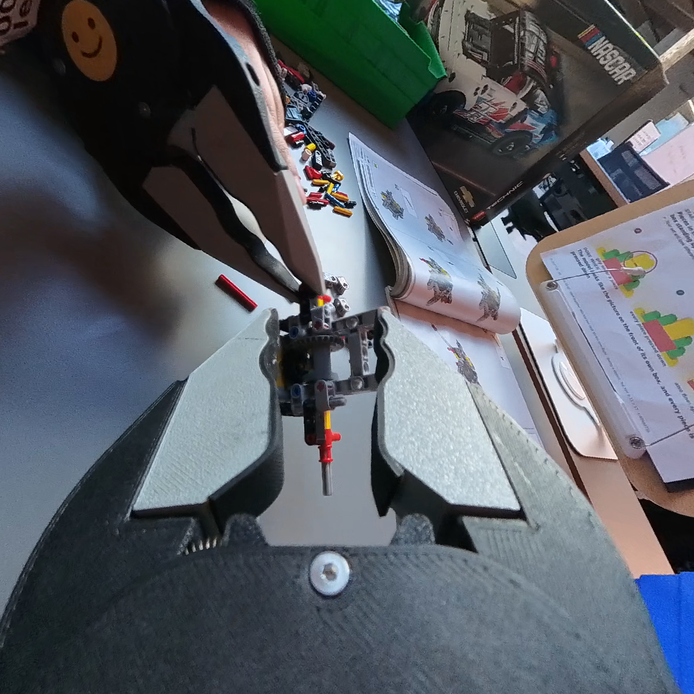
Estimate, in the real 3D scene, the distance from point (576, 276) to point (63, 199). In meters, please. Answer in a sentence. Taking depth into account, point (576, 276) and point (63, 199) are 0.508 m apart.
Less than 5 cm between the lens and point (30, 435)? no
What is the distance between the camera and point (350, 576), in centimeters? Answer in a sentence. The distance from the camera to point (350, 576) is 5.0 cm.
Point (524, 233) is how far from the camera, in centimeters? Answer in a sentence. The estimated depth of point (524, 233) from the camera is 230.6 cm.
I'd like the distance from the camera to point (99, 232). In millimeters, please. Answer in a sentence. The distance from the camera to point (99, 232) is 183 mm.
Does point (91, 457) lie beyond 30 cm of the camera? no
